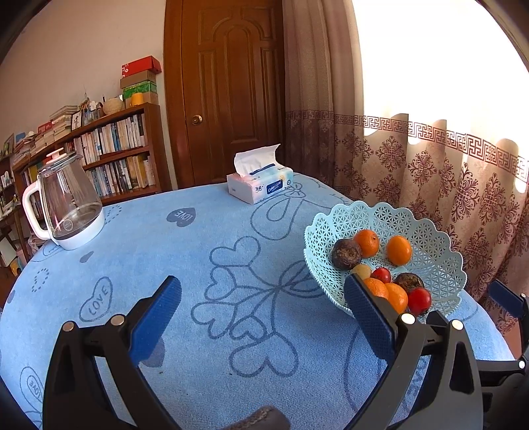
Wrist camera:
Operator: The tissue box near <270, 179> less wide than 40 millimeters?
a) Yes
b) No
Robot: b
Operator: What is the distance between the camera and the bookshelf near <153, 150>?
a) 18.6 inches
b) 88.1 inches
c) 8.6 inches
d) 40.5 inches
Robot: d
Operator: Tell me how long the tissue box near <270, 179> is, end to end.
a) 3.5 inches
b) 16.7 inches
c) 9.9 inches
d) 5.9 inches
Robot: d
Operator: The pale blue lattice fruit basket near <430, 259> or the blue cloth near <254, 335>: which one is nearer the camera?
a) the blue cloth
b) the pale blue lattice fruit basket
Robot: a
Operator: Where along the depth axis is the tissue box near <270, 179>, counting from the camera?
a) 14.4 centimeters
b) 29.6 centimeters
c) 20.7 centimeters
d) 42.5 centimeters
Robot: d
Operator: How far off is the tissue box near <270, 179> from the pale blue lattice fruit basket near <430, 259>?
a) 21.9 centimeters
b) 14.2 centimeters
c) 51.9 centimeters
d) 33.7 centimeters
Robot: d
